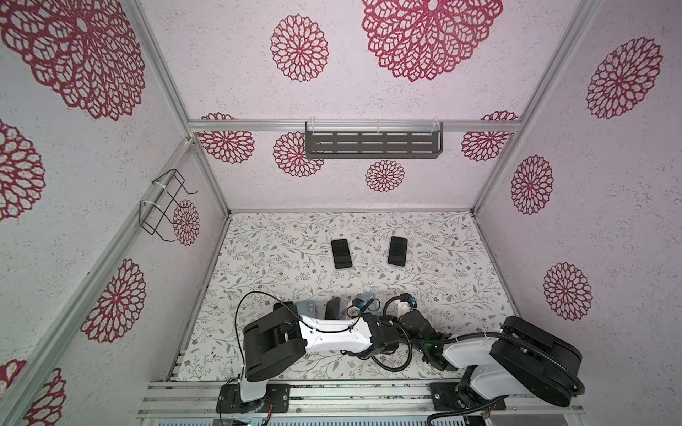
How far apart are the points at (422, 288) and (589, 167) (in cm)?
59.5
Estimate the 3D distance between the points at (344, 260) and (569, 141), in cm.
81.1
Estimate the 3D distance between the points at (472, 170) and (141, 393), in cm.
139.7
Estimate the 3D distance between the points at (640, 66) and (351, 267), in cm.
92.4
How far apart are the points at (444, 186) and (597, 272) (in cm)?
62.0
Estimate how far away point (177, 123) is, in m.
0.907
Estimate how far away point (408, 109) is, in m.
0.916
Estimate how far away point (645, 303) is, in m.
0.594
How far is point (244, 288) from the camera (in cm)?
98.9
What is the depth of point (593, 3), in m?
0.684
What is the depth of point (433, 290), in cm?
98.4
